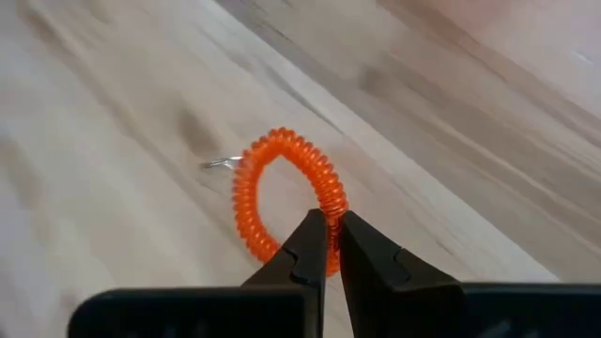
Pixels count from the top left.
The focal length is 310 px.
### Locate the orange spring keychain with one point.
(281,196)

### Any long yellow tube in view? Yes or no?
no

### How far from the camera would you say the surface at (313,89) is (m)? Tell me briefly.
About 0.152 m from the camera.

